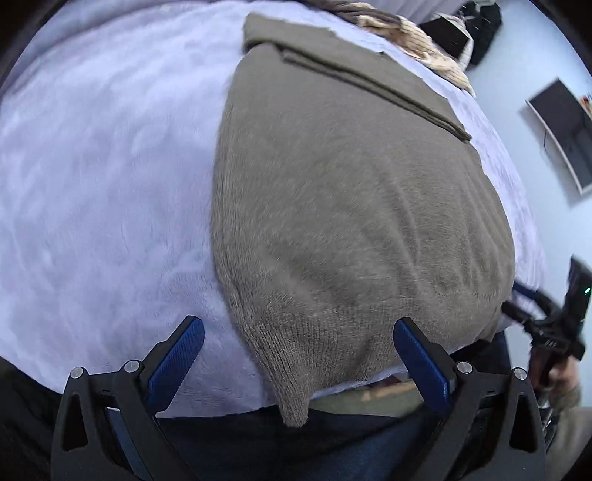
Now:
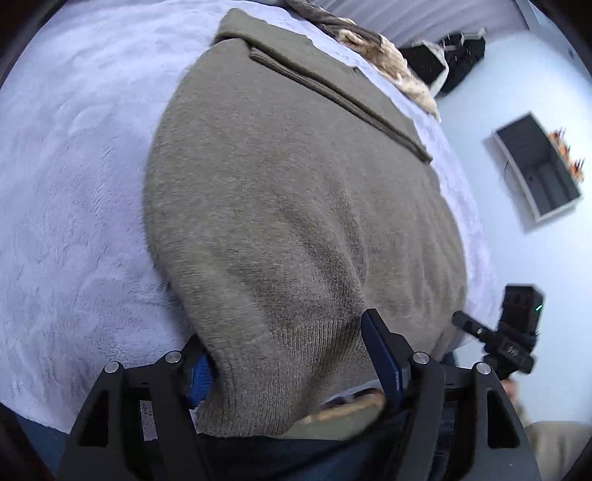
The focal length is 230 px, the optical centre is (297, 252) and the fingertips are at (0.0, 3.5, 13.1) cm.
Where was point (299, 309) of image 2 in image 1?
[361, 288]
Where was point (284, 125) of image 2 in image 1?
[329, 124]
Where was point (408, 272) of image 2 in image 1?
[455, 250]
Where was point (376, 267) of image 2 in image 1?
[426, 247]
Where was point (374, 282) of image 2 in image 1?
[425, 261]
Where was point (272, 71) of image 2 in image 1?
[307, 71]
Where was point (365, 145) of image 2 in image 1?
[405, 132]
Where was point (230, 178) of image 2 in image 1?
[290, 181]
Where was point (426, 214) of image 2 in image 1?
[470, 194]
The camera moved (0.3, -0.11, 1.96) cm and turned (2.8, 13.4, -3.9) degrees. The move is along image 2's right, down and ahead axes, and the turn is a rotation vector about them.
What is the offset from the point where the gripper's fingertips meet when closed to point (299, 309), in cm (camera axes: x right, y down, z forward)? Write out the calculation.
Match in image 1: (361, 288)
Lens distortion: small
Without the rotation = (361, 288) rotated by (-2.8, -13.4, 3.9) degrees = (303, 301)
Shift in y = 301 - 309 = -8 px, too small to triangulate
Depth ~ 10.8 cm
Right of the camera = (x - centre x) * depth / focal length = (299 - 297) * 10.8 / 230 = 0.1 cm
Down from the camera = (y - centre y) * depth / focal length = (309 - 252) * 10.8 / 230 = 2.7 cm
From the fingertips = (right, down, depth) - fingertips = (0.1, 2.7, 10.8) - (0.0, 3.5, 13.1) = (0.1, -0.8, -2.3) cm
Is that point where the fingertips would close? maybe
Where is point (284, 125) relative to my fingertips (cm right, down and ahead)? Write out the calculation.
Match in image 1: (329, 124)
Lens distortion: too large to triangulate
Depth ~ 15.7 cm
Right of the camera ~ -1.0 cm
Down from the camera ~ -9.8 cm
From the fingertips = (right, down, depth) - fingertips = (-1.0, -9.8, 15.7) - (0.0, 3.5, 13.1) = (-1.0, -13.3, 2.6) cm
Is that point where the fingertips would close? no
